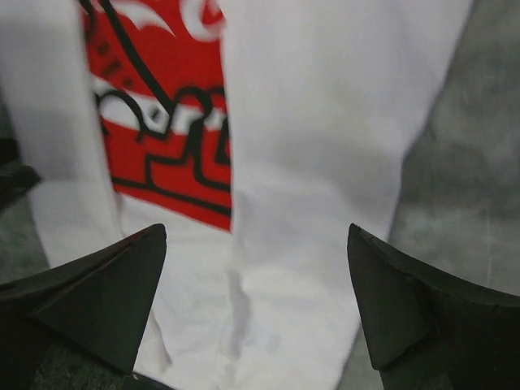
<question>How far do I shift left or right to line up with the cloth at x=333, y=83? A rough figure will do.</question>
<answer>0.04 m right, more or less.</answer>
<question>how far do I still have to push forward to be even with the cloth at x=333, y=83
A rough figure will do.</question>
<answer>Still 0.07 m.</answer>
